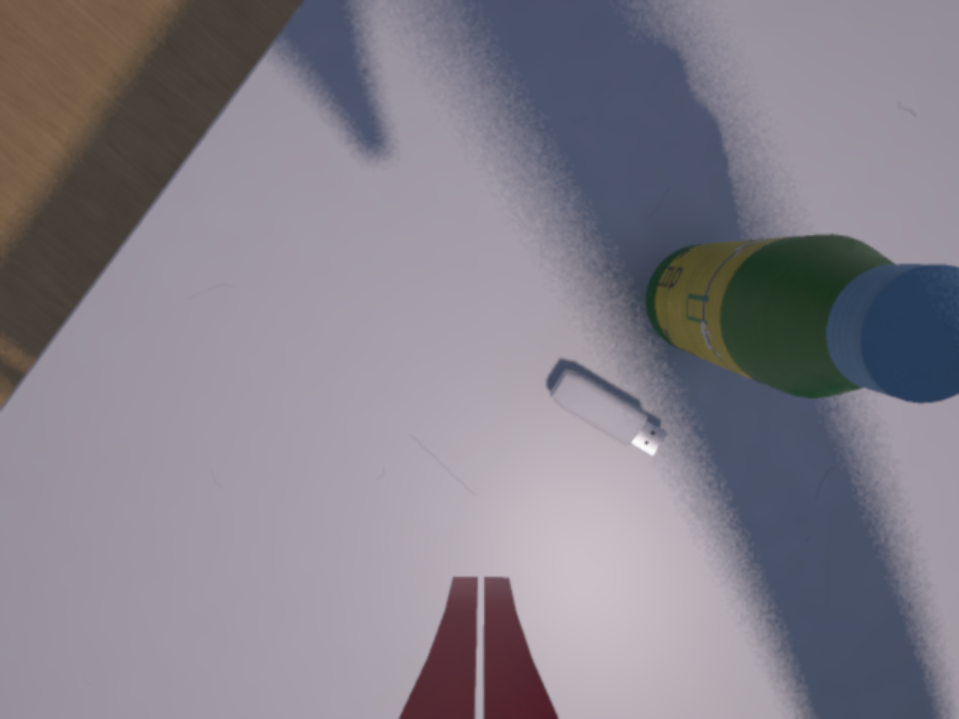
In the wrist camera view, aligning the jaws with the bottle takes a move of 8.1 centimetres right and 4.6 centimetres up.
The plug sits 26.4 centimetres from the camera.
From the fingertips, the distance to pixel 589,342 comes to 17.1 centimetres.
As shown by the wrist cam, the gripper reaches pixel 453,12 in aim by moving up.
